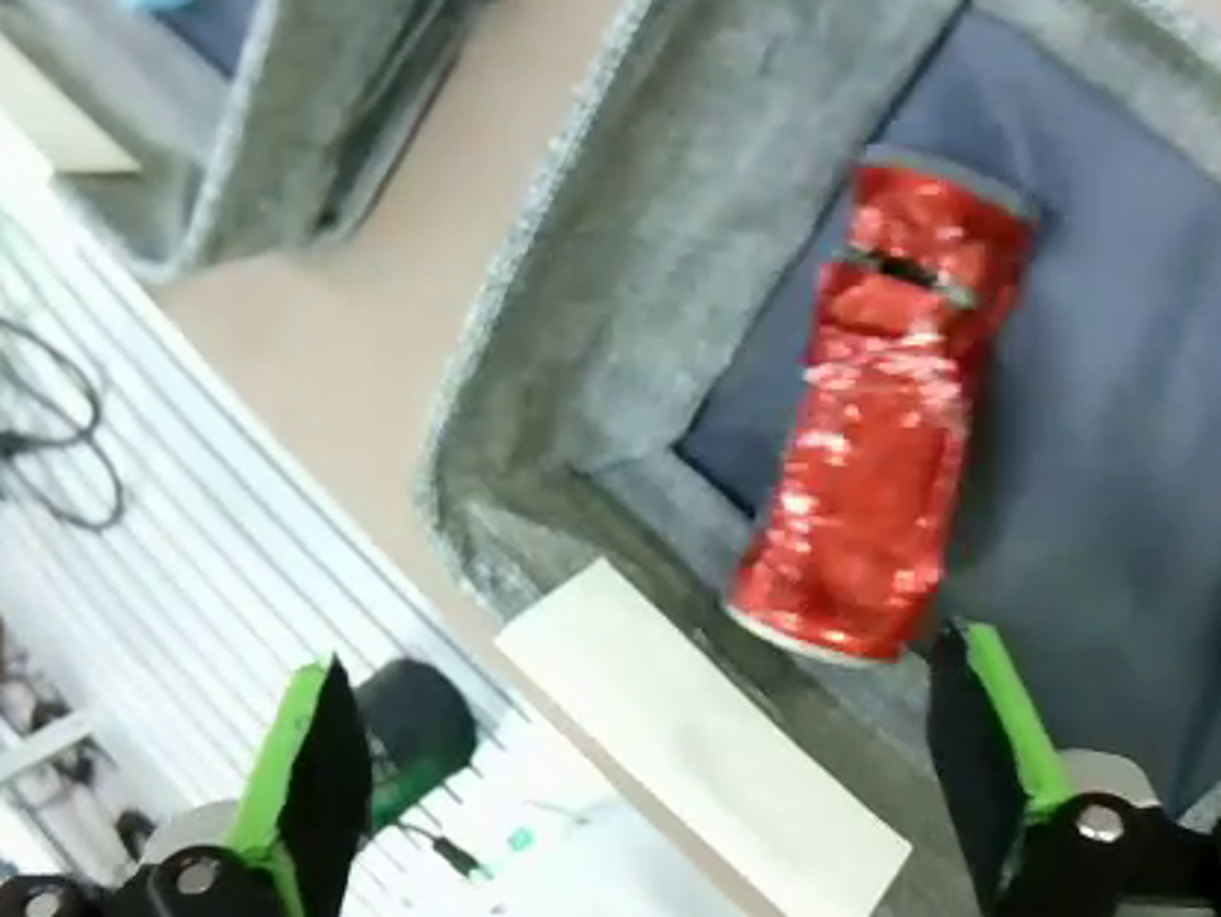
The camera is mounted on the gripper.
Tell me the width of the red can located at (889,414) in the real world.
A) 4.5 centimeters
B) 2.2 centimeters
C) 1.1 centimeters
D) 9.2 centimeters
A

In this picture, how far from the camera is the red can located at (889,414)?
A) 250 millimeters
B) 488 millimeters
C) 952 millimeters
A

